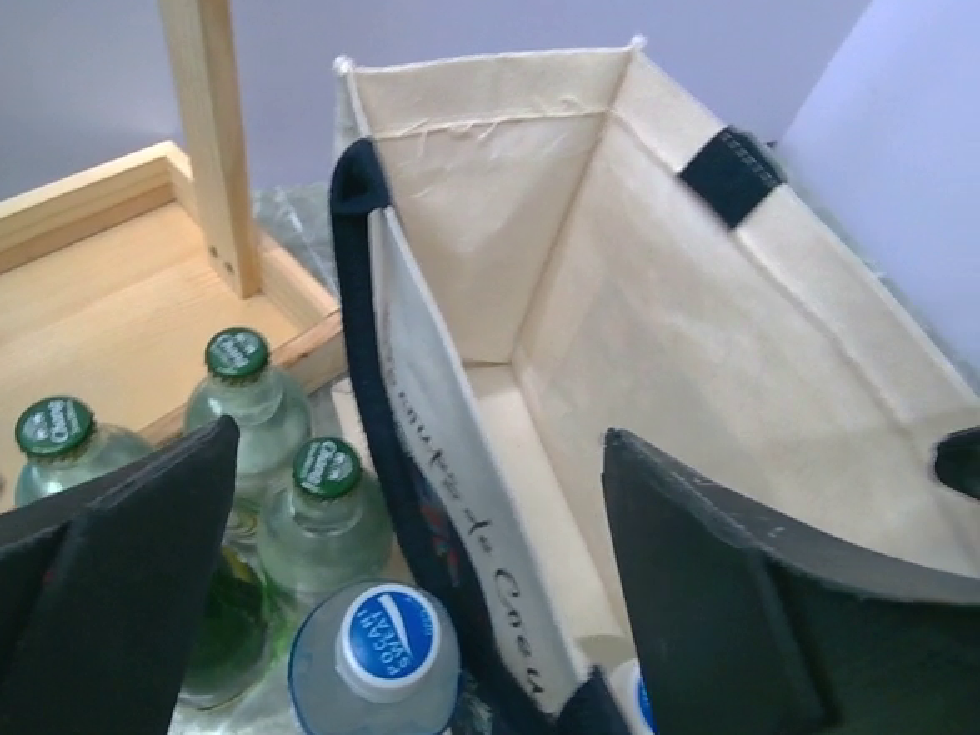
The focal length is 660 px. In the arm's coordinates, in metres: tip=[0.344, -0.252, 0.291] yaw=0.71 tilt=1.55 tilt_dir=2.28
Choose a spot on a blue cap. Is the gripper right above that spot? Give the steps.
Blue cap: pixel (389, 640)
Where the gripper would land: (344, 691)
Offset right in the image ≈ 0.003 m
Offset up in the image ≈ -0.026 m, after correcting for the viewing angle (in raw pixels, the point is above the landing spot)
Image right, in the arm's axes = (cos(yaw), sin(yaw)) = (cos(0.71), sin(0.71)) = (0.758, 0.652)
Image up, in the arm's axes = (-sin(yaw), cos(yaw)) = (-0.652, 0.758)
Move = offset right × image right + offset up × image up = 0.003 × (0.758, 0.652) + (-0.026) × (-0.652, 0.758) = (0.019, -0.018) m
New position = tip + move = (0.344, -0.252) + (0.019, -0.018) = (0.363, -0.270) m
Length of the move = √(0.019² + (-0.018)²) = 0.026 m
Lined up (within 0.02 m)? 0.026 ≥ 0.02, so no
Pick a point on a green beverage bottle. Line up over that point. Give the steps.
Green beverage bottle: pixel (244, 387)
Where the gripper would land: (344, 691)
Offset right in the image ≈ -0.062 m
Offset up in the image ≈ 0.085 m
Image right, in the arm's axes = (cos(yaw), sin(yaw)) = (cos(0.71), sin(0.71)) = (0.758, 0.652)
Image up, in the arm's axes = (-sin(yaw), cos(yaw)) = (-0.652, 0.758)
Move = offset right × image right + offset up × image up = -0.062 × (0.758, 0.652) + 0.085 × (-0.652, 0.758) = (-0.102, 0.024) m
New position = tip + move = (0.344, -0.252) + (-0.102, 0.024) = (0.242, -0.228) m
Length of the move = √((-0.102)² + 0.024²) = 0.105 m
Already lined up (within 0.02 m)? 0.105 ≥ 0.02, so no
